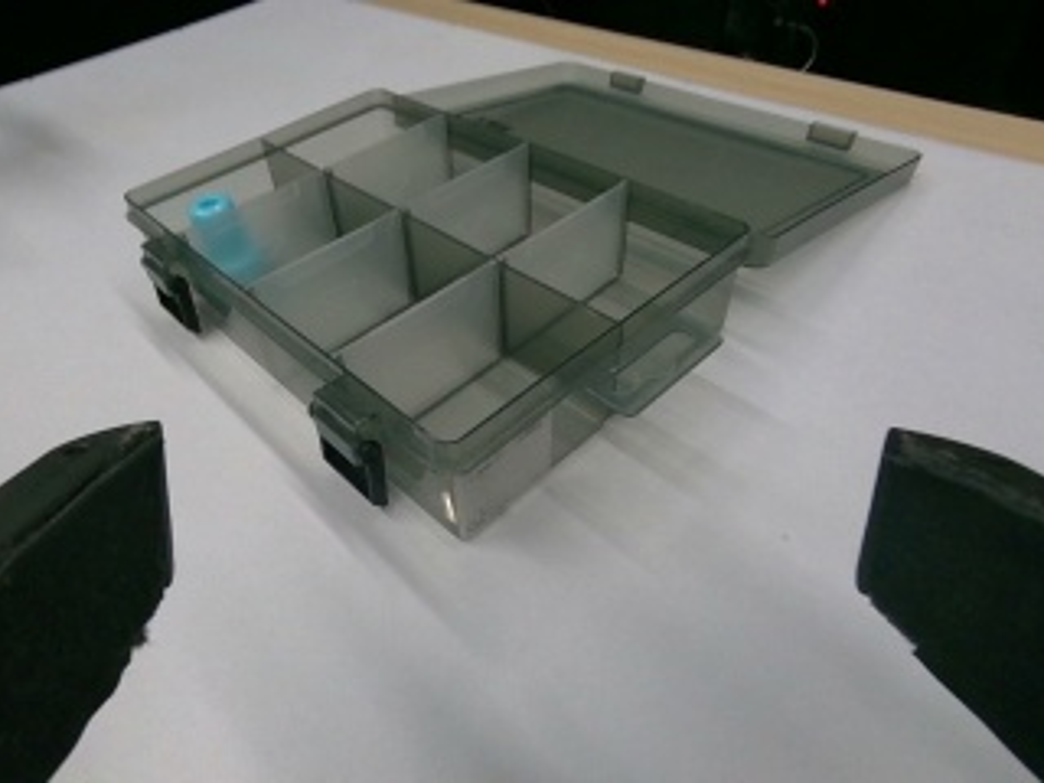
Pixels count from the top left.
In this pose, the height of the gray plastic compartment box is 4.2cm.
